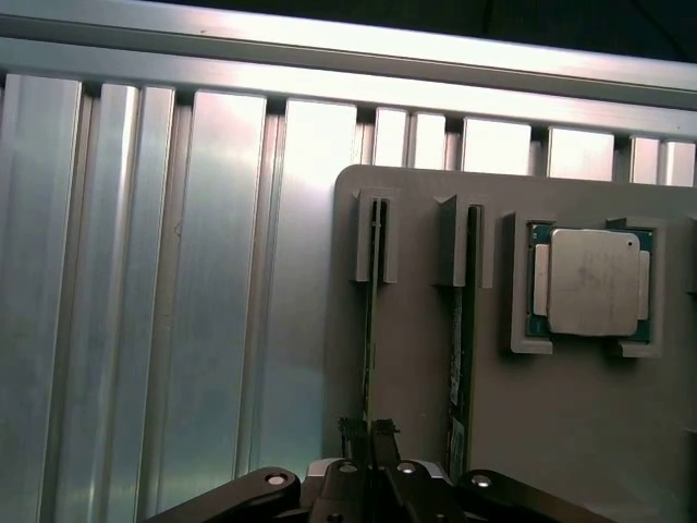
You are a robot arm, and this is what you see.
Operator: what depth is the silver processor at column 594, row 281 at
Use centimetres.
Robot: 17.0
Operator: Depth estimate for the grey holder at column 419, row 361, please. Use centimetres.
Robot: 17.9
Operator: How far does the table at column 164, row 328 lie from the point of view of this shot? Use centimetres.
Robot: 18.2
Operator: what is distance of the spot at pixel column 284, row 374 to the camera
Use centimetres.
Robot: 18.3
